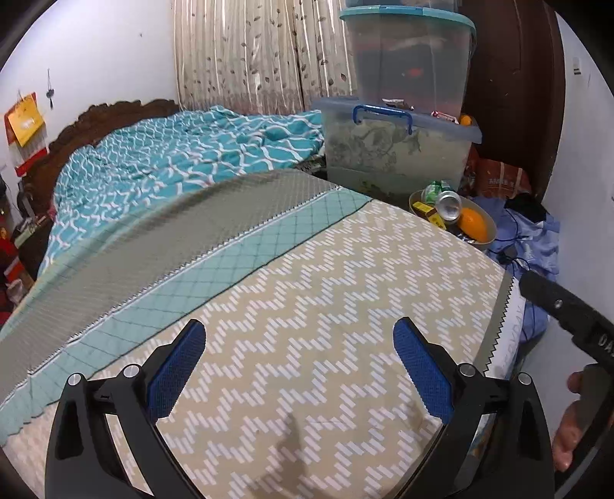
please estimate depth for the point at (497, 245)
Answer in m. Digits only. 0.59
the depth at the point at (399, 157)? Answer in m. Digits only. 0.51
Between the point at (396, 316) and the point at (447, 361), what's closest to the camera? point at (447, 361)
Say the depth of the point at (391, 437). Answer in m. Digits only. 0.14
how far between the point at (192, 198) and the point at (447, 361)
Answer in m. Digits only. 0.53
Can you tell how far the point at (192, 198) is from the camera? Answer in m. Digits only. 0.47
